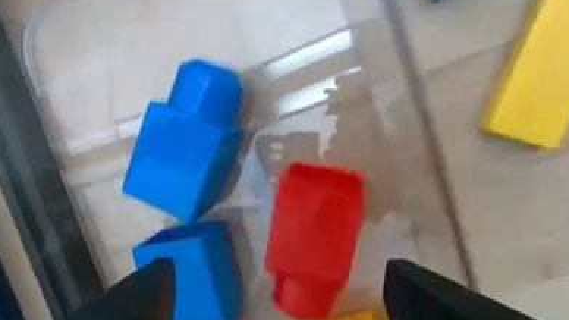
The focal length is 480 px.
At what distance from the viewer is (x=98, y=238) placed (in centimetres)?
22.6

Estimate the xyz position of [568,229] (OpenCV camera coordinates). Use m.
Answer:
(0.109, 0.027, 0.192)

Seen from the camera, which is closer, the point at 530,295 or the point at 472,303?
the point at 472,303

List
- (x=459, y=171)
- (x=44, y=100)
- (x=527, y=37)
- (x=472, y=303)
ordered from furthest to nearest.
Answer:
(x=44, y=100)
(x=459, y=171)
(x=527, y=37)
(x=472, y=303)

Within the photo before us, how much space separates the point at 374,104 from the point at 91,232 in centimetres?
14.6

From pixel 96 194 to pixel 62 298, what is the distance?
0.052 meters

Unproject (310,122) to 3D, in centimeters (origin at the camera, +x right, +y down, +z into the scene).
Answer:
(1.0, -1.5, 20.3)

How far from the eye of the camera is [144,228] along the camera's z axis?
0.221 metres

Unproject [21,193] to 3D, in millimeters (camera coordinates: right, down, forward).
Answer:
(-122, 15, 207)

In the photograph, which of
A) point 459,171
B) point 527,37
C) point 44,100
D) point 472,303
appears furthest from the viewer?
point 44,100

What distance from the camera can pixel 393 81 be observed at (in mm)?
197

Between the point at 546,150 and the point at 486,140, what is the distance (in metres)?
0.022

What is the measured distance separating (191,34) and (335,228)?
0.104 m

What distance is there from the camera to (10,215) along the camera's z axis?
0.682 feet

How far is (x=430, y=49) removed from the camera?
193mm

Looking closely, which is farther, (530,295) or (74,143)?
(74,143)

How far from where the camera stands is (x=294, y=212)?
0.171m

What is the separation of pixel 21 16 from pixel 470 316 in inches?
9.00

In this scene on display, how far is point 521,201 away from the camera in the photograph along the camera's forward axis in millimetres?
194

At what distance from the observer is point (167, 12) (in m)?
0.207

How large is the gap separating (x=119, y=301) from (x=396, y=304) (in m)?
0.056

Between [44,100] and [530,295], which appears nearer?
[530,295]

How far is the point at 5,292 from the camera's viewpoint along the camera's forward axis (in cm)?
22.9
